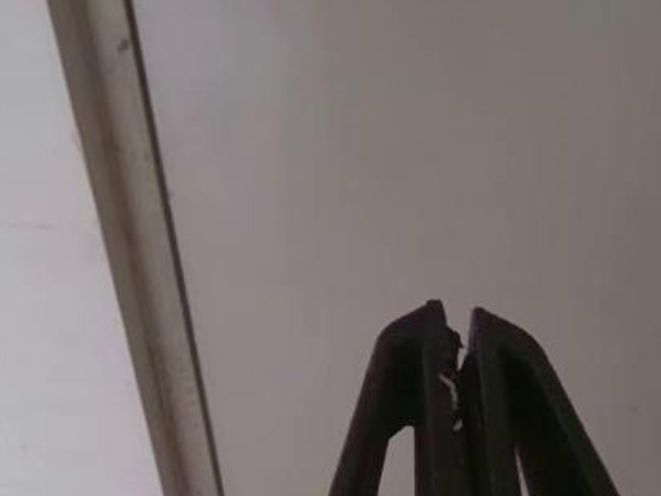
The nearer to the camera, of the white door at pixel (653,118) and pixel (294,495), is the white door at pixel (653,118).
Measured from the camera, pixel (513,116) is 600 mm away.
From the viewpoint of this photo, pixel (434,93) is 599 mm away.
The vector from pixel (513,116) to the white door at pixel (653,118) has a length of 76 mm.
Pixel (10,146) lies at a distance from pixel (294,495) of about 342 mm.
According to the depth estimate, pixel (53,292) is 676 mm from the camera.
